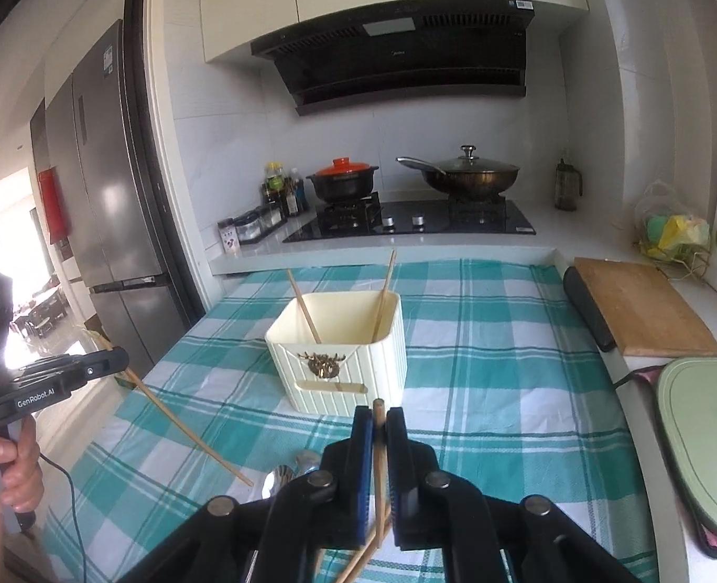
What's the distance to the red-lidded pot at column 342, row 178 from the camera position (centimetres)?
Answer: ~99.1 centimetres
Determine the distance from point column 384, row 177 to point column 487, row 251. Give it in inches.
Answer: ~27.3 inches
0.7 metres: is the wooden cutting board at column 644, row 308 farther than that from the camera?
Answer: No
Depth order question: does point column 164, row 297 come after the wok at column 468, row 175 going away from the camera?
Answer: Yes
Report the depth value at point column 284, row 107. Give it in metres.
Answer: ~1.242 metres
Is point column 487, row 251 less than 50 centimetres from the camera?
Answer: No
